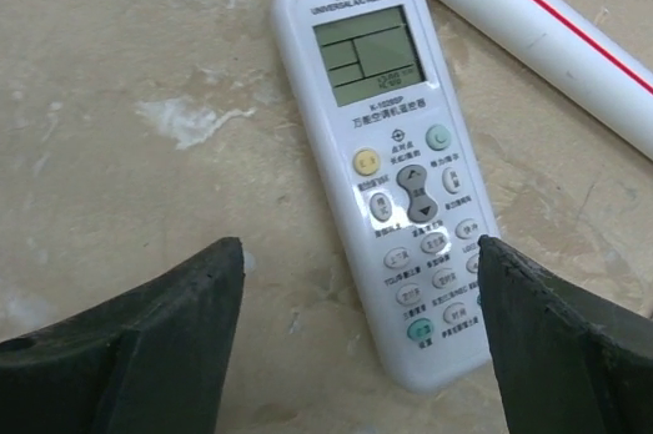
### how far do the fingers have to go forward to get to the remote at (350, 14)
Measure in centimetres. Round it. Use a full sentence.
In the pointing direction, the distance still to close between the jaws and the remote at (350, 14) is 6 cm.

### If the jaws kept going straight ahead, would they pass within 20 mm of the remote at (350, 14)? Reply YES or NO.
NO

